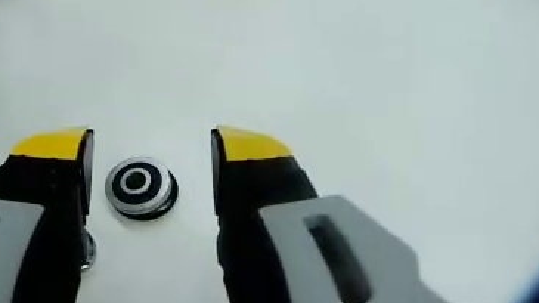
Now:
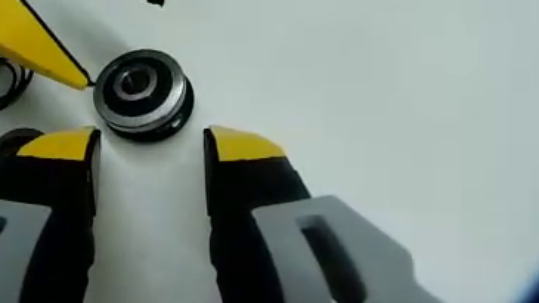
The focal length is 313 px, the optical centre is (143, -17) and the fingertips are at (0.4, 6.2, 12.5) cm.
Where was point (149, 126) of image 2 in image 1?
[146, 210]
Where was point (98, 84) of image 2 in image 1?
[108, 180]
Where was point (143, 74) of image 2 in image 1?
[141, 175]
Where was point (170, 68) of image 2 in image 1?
[160, 171]
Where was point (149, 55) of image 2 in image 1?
[145, 161]
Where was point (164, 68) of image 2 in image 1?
[156, 171]
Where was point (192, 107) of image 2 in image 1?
[177, 194]
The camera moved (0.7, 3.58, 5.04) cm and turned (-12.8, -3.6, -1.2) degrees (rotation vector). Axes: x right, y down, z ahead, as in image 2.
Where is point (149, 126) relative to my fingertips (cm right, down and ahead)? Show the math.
In image 1: (146, 210)
Lens distortion: too large to triangulate
Depth ≈ 11.6 cm
Right of the camera ≈ 0.2 cm
Down from the camera ≈ 5.7 cm
Offset = (right, down, depth) − fingertips = (0.2, 5.7, 11.6) − (0.4, 6.2, 12.5) = (-0.2, -0.5, -0.9) cm
Between the fingers? yes
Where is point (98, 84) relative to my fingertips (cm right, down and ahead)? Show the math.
In image 1: (108, 180)
Lens distortion: too large to triangulate
Depth ≈ 13.5 cm
Right of the camera ≈ -2.0 cm
Down from the camera ≈ 4.6 cm
Offset = (right, down, depth) − fingertips = (-2.0, 4.6, 13.5) − (0.4, 6.2, 12.5) = (-2.4, -1.6, 1.0) cm
Between the fingers? maybe
